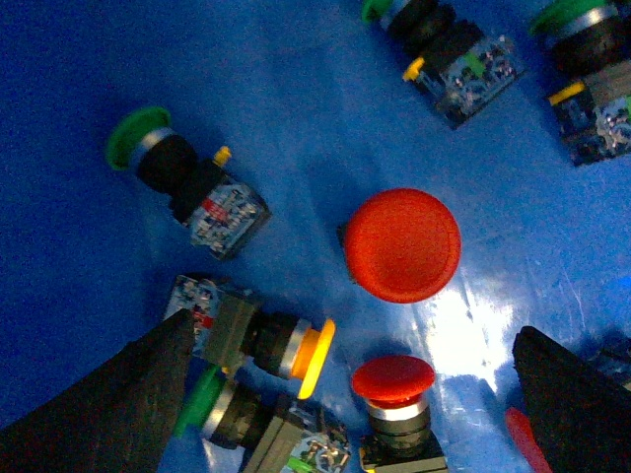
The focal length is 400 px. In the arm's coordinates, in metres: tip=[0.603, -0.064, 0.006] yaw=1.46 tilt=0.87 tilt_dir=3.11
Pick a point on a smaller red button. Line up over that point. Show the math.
Smaller red button: at (393, 378)
Going straight down, the gripper lands at: (346, 351)
Offset right in the image ≈ 0.021 m
Offset up in the image ≈ -0.013 m
Image right, in the arm's axes = (cos(yaw), sin(yaw)) = (cos(1.46), sin(1.46)) = (0.111, 0.994)
Image up, in the arm's axes = (-sin(yaw), cos(yaw)) = (-0.994, 0.111)
Move = offset right · image right + offset up · image up = 0.021 · (0.111, 0.994) + (-0.013) · (-0.994, 0.111) = (0.015, 0.019) m
New position = tip + move = (0.603, -0.064) + (0.015, 0.019) = (0.618, -0.045) m
Length of the move = √(0.015² + 0.019²) = 0.024 m
Lined up already (within 0.02 m)? 0.024 ≥ 0.02, so no
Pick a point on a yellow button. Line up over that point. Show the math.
Yellow button: at (314, 358)
Going straight down, the gripper lands at: (346, 351)
Offset right in the image ≈ -0.013 m
Offset up in the image ≈ -0.006 m
Image right, in the arm's axes = (cos(yaw), sin(yaw)) = (cos(1.46), sin(1.46)) = (0.111, 0.994)
Image up, in the arm's axes = (-sin(yaw), cos(yaw)) = (-0.994, 0.111)
Move = offset right · image right + offset up · image up = -0.013 · (0.111, 0.994) + (-0.006) · (-0.994, 0.111) = (0.005, -0.014) m
New position = tip + move = (0.603, -0.064) + (0.005, -0.014) = (0.608, -0.078) m
Length of the move = √(0.005² + (-0.014)²) = 0.015 m
Lined up already (within 0.02 m)? 0.015 < 0.02, so yes
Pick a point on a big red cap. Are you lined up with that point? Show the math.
Big red cap: at (403, 245)
Going straight down, the gripper lands at: (346, 351)
Offset right in the image ≈ 0.017 m
Offset up in the image ≈ 0.027 m
Image right, in the arm's axes = (cos(yaw), sin(yaw)) = (cos(1.46), sin(1.46)) = (0.111, 0.994)
Image up, in the arm's axes = (-sin(yaw), cos(yaw)) = (-0.994, 0.111)
Move = offset right · image right + offset up · image up = 0.017 · (0.111, 0.994) + 0.027 · (-0.994, 0.111) = (-0.025, 0.020) m
New position = tip + move = (0.603, -0.064) + (-0.025, 0.020) = (0.578, -0.044) m
Length of the move = √((-0.025)² + 0.020²) = 0.032 m
Lined up (within 0.02 m)? 0.032 ≥ 0.02, so no
